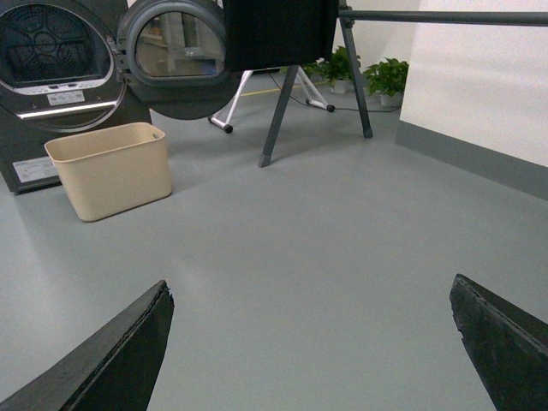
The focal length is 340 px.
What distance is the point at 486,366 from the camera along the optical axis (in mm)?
85

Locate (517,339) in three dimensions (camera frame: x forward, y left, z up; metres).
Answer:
(0.075, -0.054, -0.029)

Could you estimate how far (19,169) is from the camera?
1.210m

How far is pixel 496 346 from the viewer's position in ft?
0.267

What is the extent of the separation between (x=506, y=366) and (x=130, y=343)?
87 mm

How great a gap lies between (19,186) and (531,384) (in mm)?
1527

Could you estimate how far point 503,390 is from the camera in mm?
80

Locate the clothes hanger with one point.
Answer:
(358,81)

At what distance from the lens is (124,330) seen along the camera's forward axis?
3.03 inches

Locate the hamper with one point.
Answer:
[112,167]

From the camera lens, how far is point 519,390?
0.248 feet

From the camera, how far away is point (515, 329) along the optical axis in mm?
75

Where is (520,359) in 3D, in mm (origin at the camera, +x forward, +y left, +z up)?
(74, -54, -33)

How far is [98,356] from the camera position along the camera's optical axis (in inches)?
2.71
